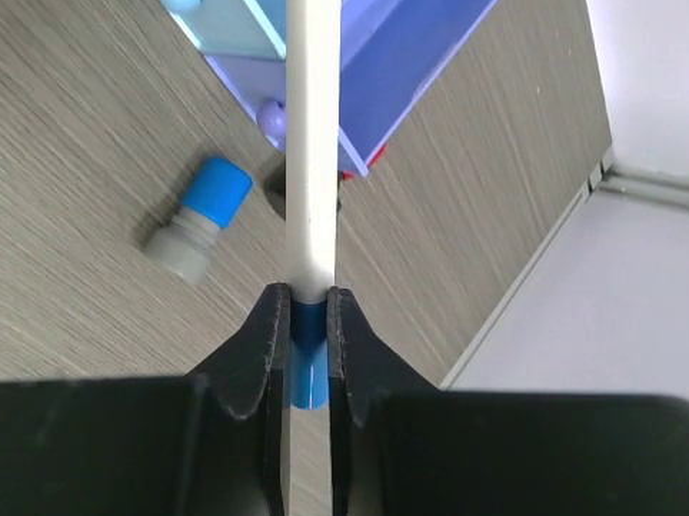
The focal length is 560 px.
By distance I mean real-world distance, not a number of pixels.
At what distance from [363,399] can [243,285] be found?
0.282 metres

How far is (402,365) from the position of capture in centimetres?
9.0

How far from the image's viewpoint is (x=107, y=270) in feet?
0.937

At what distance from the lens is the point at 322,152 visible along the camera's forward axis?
0.133 m

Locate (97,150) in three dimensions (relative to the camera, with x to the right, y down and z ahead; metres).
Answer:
(-0.119, -0.052, 0.263)

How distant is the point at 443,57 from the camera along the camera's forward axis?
0.989 feet

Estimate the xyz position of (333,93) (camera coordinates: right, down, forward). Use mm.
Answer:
(-3, -39, 131)

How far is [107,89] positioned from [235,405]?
0.768 ft

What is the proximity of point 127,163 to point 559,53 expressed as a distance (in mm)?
404

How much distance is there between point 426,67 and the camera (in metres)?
0.301

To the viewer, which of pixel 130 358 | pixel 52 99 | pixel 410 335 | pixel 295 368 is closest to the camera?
pixel 295 368

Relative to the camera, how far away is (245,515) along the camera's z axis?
0.064m

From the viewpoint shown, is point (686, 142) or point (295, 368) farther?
point (686, 142)

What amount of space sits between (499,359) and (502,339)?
2.5cm

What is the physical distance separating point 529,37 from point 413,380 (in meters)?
0.455

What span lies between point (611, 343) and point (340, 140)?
1.476 feet

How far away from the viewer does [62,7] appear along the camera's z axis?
0.765 ft

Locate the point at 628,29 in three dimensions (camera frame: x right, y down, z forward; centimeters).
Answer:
(26.6, -21.5, 52.1)

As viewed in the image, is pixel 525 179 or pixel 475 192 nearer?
pixel 475 192

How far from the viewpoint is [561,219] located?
63.4 centimetres

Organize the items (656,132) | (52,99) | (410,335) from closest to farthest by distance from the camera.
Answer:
(52,99)
(410,335)
(656,132)

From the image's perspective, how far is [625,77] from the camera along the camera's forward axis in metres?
0.567

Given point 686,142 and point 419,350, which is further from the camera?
point 686,142
